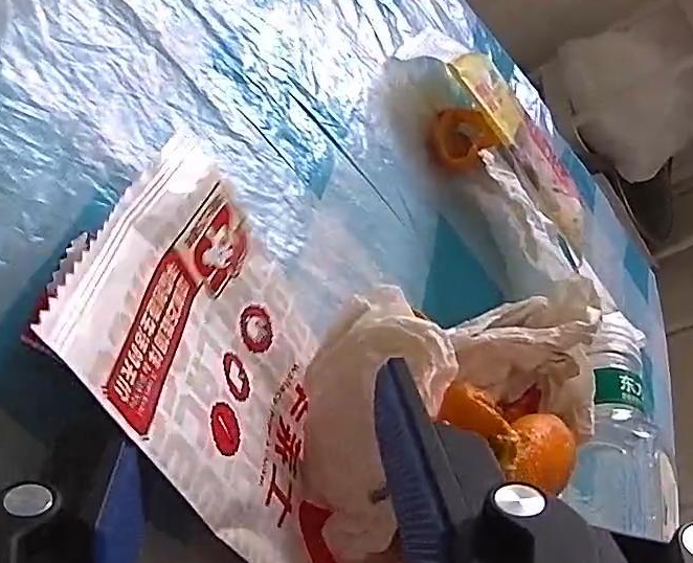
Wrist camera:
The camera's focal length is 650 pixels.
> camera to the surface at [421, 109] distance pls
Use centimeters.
27.7 centimeters.
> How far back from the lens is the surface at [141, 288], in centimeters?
11.6 centimeters.
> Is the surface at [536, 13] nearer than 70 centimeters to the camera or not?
No.
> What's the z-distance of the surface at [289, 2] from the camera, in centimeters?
21.8 centimeters.
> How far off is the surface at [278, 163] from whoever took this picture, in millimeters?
183 millimeters.
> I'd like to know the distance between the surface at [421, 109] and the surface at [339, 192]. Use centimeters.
9.3 centimeters.
